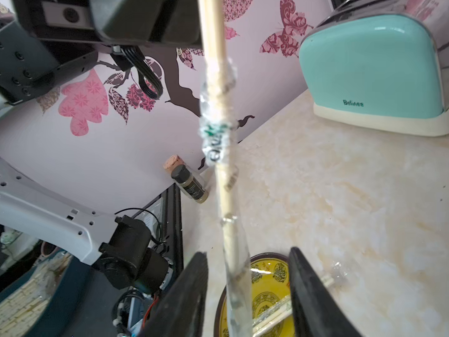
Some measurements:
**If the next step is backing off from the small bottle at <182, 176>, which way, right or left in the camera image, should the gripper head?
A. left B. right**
B

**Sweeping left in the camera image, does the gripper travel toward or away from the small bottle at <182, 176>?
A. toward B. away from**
A

